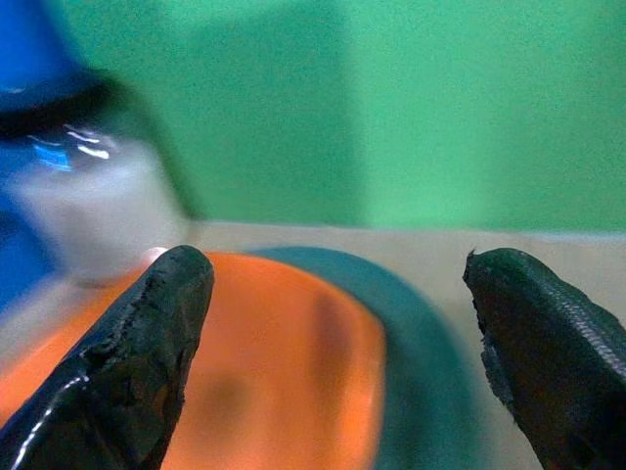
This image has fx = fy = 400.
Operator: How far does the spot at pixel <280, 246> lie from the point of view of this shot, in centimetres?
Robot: The camera is 35.7 cm from the spot at pixel <280, 246>.
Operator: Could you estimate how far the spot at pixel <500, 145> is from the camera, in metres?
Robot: Depth: 0.276 m.
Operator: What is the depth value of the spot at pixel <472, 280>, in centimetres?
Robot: 9.3 cm, roughly.
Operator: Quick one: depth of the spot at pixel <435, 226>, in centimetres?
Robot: Depth: 33.2 cm.
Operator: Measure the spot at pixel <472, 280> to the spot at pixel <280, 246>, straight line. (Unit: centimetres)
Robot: Approximately 27.2 cm.
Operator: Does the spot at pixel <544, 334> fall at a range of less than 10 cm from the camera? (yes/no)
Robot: yes
